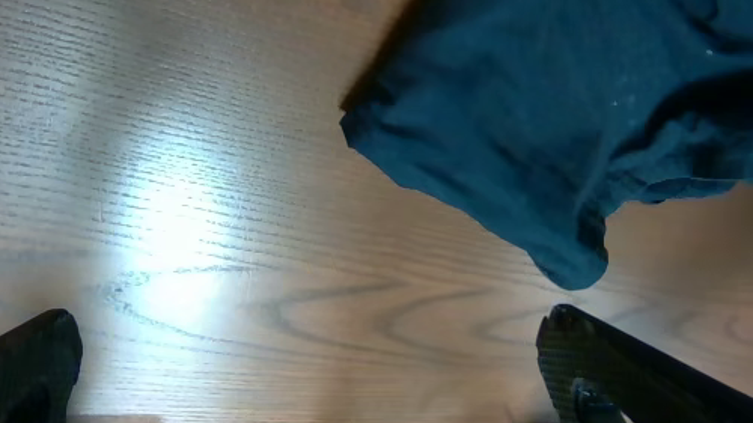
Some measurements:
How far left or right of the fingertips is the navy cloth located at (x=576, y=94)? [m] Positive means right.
+0.167
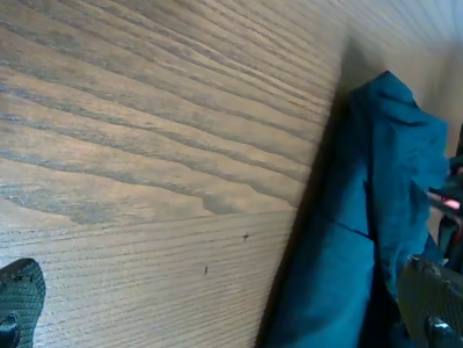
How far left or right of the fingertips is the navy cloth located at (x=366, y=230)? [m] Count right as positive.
+0.112
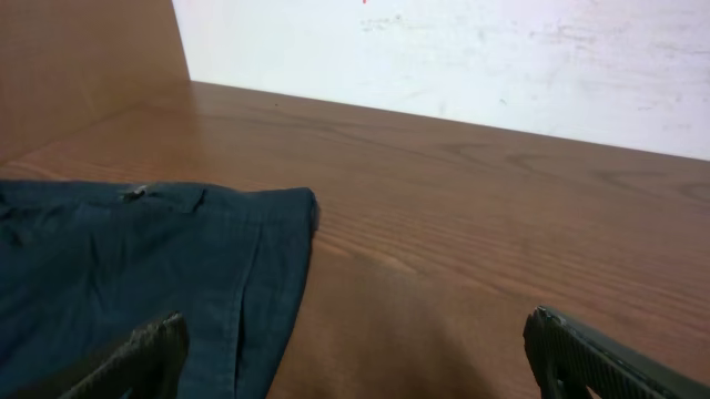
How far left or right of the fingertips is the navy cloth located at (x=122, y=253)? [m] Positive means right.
-0.188
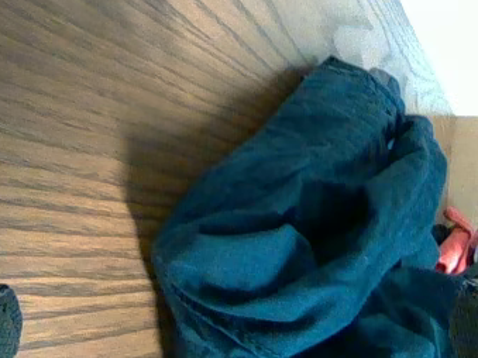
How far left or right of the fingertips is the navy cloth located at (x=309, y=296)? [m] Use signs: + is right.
+0.029
